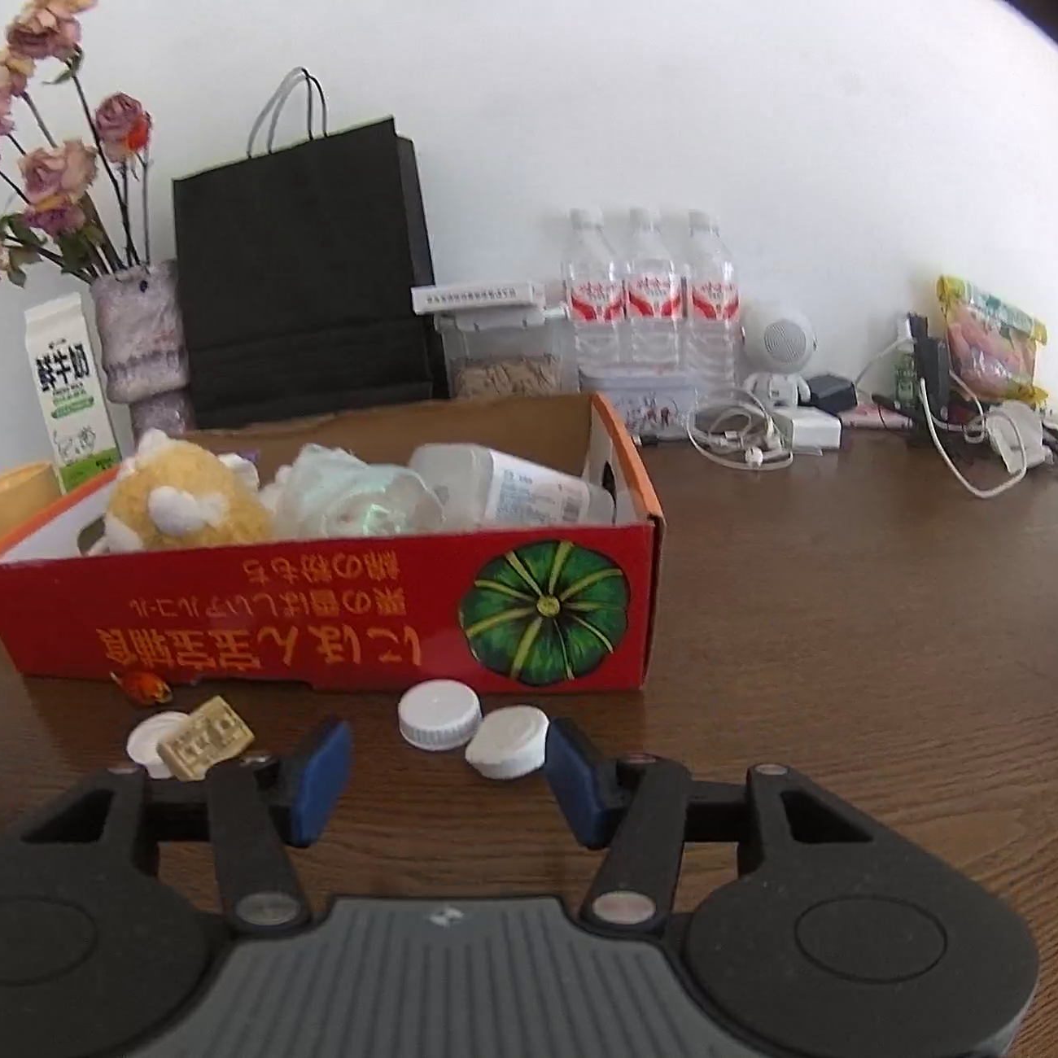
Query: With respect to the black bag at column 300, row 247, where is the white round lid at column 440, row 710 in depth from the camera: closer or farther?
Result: Closer
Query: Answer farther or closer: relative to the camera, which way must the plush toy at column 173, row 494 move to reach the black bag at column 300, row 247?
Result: Farther
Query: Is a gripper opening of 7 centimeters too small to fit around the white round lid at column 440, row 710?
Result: No
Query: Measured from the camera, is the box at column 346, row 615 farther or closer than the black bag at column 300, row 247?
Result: Closer
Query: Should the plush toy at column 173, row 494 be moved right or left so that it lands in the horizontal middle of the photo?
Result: Right
